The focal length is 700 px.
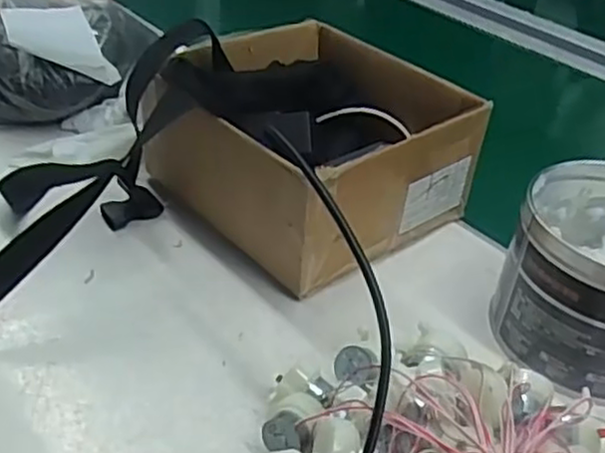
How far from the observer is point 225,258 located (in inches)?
20.52

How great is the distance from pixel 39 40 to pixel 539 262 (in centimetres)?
45.7

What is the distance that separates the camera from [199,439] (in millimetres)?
395

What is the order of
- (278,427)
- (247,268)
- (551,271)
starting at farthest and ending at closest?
(247,268) > (551,271) > (278,427)

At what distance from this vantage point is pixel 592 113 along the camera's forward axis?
1.26 metres

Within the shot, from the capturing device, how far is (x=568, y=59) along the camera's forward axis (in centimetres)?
88.8

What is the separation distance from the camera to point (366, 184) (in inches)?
18.34

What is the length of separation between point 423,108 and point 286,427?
11.86 inches

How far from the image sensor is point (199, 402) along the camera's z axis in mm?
416

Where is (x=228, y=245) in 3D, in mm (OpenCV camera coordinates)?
(-56, 14, 532)

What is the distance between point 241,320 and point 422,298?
0.13 metres

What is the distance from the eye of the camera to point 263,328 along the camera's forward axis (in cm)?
46.7

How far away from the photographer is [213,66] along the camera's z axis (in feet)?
1.86

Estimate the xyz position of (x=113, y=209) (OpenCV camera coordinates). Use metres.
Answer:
(-0.150, -0.013, 0.555)

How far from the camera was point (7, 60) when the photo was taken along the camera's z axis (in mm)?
621

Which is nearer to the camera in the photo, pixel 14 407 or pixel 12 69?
pixel 14 407

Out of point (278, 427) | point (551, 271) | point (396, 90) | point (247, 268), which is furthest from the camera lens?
point (396, 90)

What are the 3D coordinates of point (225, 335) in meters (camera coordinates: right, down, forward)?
(-0.050, 0.071, 0.461)

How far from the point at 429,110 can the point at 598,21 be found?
77.8 centimetres

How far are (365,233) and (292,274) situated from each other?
62mm

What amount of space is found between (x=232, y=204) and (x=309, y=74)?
5.90 inches

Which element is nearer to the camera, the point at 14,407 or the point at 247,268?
the point at 14,407

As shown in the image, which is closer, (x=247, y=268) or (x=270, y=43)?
(x=247, y=268)
